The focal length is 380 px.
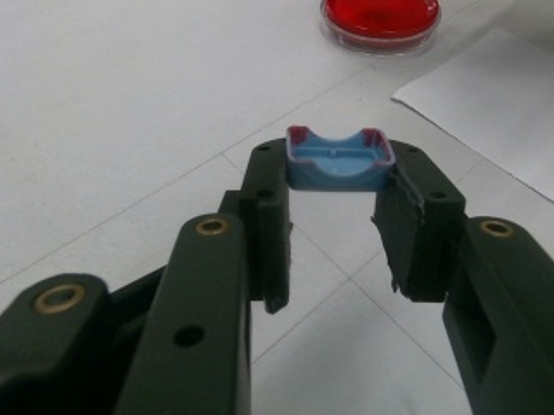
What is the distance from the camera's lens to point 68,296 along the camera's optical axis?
64mm

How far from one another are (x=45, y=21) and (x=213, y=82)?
14.6cm

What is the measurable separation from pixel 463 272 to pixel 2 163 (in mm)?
220

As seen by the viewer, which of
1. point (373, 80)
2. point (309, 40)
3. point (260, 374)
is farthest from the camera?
point (309, 40)

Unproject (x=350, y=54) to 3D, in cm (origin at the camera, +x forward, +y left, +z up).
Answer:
(23.7, -4.7, 9.8)

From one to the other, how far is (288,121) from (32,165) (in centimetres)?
13.2

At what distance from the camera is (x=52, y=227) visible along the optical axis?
0.577ft

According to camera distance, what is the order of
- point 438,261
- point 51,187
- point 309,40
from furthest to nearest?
point 309,40 → point 51,187 → point 438,261

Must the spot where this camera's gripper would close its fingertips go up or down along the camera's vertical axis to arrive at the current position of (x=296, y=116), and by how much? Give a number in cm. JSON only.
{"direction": "up", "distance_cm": 4.6}

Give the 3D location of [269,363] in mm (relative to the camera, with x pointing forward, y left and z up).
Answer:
(135, 2, -56)

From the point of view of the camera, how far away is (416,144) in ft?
0.623

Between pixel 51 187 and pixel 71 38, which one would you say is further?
pixel 71 38

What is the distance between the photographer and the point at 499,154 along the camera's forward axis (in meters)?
0.181

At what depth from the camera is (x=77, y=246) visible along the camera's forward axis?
0.169 m

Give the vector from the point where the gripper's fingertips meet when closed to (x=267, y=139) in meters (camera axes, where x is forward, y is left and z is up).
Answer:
(0.092, 0.018, 0.031)

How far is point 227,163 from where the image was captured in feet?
0.626

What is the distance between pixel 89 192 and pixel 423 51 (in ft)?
0.695

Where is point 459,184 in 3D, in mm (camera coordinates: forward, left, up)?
(173, -88, 11)

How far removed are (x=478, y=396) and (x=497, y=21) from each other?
0.273 metres

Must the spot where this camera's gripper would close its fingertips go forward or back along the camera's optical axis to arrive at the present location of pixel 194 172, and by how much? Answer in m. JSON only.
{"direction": "forward", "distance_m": 0.082}

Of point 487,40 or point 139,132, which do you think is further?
point 487,40

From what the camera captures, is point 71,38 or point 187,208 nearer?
point 187,208

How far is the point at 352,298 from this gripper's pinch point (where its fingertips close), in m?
0.058

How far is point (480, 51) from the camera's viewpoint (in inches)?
9.13

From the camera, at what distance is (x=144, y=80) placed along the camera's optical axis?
0.234 metres

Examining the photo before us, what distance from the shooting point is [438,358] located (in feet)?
0.427

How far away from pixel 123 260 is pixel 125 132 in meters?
0.079
